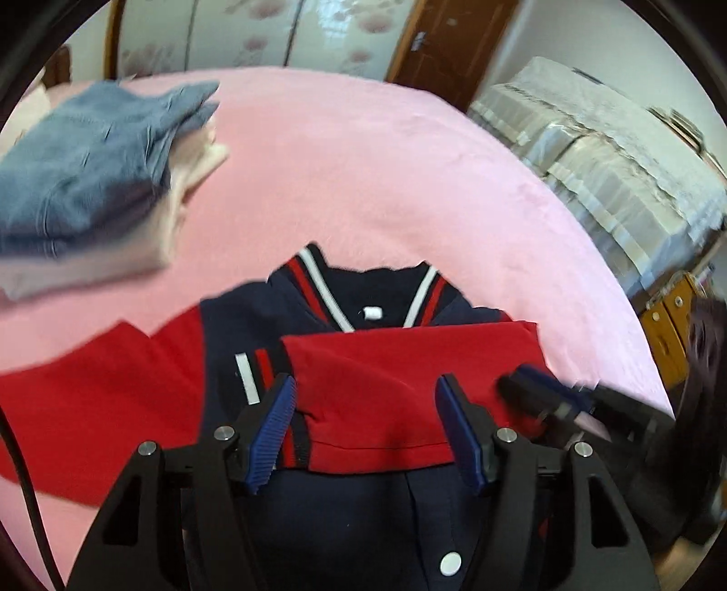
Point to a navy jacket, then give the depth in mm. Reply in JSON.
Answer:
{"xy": [363, 523], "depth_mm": 124}

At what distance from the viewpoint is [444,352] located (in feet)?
0.639

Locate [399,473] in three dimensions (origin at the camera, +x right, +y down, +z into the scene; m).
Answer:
(0.023, 0.101, 0.149)

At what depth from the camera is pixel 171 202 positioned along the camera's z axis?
0.196 meters

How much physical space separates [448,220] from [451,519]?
1.044 ft

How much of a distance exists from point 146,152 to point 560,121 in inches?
63.68

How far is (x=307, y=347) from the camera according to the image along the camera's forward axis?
16.4cm

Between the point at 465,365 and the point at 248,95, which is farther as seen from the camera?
the point at 248,95

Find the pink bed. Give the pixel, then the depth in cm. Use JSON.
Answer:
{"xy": [363, 159], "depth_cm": 37.4}

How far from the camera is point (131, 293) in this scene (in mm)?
170

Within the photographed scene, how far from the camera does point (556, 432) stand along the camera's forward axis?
11.4 cm

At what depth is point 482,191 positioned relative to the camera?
1.394ft

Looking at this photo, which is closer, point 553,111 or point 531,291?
point 531,291

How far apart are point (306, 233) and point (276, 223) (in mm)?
32

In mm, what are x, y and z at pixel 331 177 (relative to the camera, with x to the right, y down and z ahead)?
(-39, -163, 321)

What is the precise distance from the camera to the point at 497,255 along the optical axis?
12.57 inches

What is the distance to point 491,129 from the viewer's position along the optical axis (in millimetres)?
1332

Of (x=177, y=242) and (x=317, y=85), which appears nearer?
(x=177, y=242)

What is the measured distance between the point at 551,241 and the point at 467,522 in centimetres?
46.0
